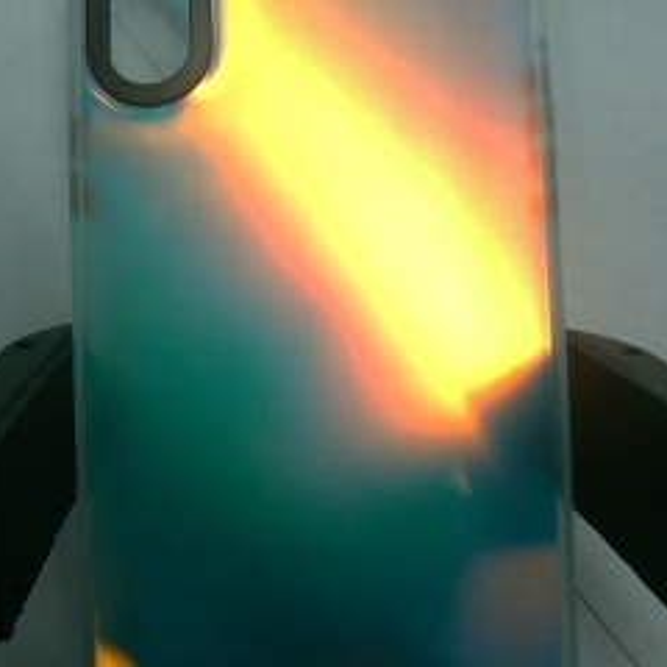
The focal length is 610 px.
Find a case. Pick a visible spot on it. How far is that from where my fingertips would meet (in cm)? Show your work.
Where the fingertips would meet: at (308, 368), depth ~ 11.2 cm
Case: at (312, 346), depth ~ 8.4 cm
Ahead = object depth - fingertip depth = 8.4 - 11.2 = -2.8 cm
Right of the fingertips ~ -0.2 cm
Down from the fingertips ~ -0.5 cm
Distance = sqrt(ahead**2 + right**2 + down**2) = sqrt((-2.8)**2 + (-0.2)**2 + (-0.5)**2) = 2.9 cm
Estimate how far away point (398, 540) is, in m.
0.083
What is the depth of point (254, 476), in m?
0.084
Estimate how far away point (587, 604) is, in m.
0.102
